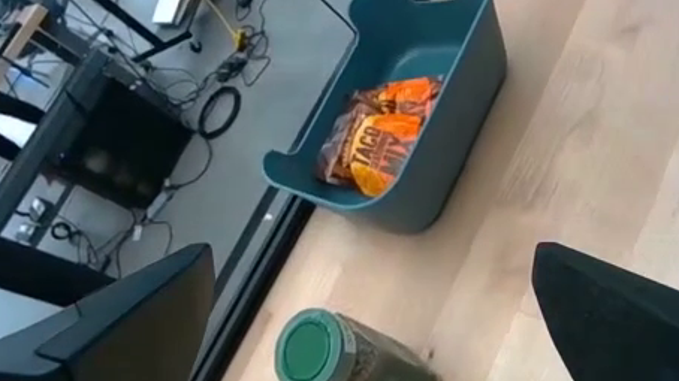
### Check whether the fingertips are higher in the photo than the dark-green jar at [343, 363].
yes

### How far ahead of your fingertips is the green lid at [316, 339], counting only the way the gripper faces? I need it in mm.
114 mm

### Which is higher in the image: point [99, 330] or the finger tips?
the finger tips

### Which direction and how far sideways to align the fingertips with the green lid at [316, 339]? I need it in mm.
left by 15 mm

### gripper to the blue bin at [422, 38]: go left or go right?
right

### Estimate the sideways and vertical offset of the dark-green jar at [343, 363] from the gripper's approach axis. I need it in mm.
left by 1 mm / down by 111 mm

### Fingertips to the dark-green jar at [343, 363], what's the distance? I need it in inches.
5.9 in

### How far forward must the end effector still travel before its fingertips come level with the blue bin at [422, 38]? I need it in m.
0.369 m

